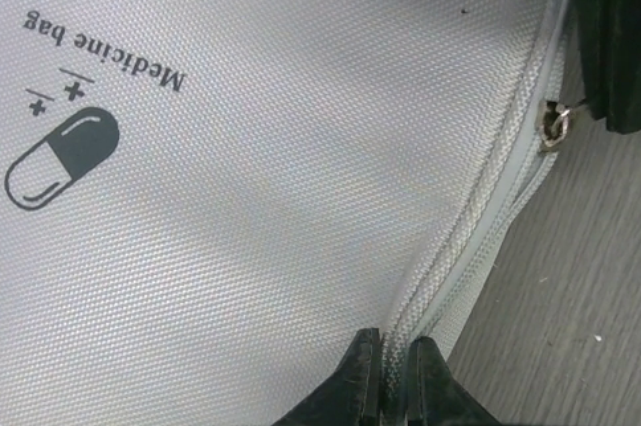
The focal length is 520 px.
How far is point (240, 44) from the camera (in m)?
0.15
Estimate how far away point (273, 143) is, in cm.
15.0
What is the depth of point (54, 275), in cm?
16.8
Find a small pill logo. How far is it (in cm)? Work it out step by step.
Pixel: (85, 138)
Edge pixels: (45, 137), (78, 179)
Apparent span = √((78 − 45)² + (179 − 137)²) = 53 px
Real span ≈ 1.7 cm
Depth = focal length × real span ÷ apparent span = 520 × 1.7 ÷ 53 = 16.7 cm
